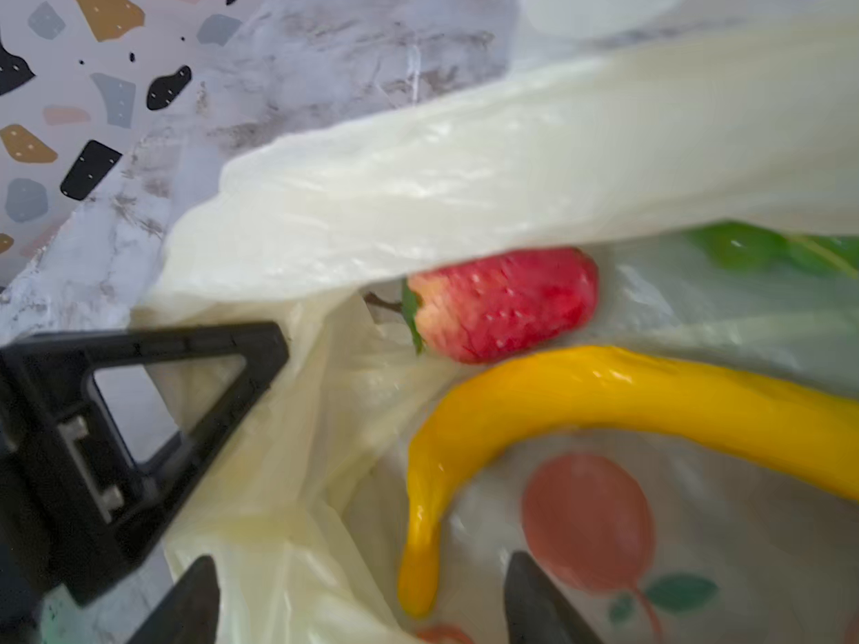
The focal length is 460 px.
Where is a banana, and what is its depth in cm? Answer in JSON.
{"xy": [715, 419], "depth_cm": 14.2}
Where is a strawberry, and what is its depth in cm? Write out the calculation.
Pixel: (498, 305)
Edges: (416, 327), (598, 284)
Apparent span = sqrt((598 - 416)^2 + (327 - 284)^2) = 187 px
Actual span: about 7.0 cm
Distance from the camera = focal length * actual span / apparent span = 460 * 7.0 / 187 = 17.2 cm
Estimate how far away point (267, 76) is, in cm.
32.8
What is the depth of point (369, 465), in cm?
20.6
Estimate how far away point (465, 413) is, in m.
0.17
